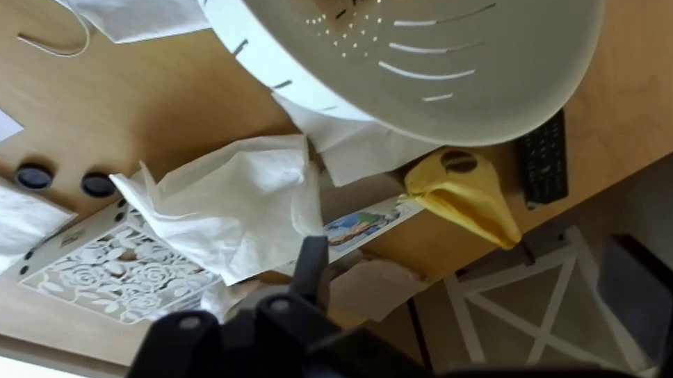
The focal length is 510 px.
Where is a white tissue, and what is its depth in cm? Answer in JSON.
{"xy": [231, 208], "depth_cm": 53.4}
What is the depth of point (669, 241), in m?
1.34
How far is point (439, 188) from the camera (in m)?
0.55
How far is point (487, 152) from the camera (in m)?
0.59
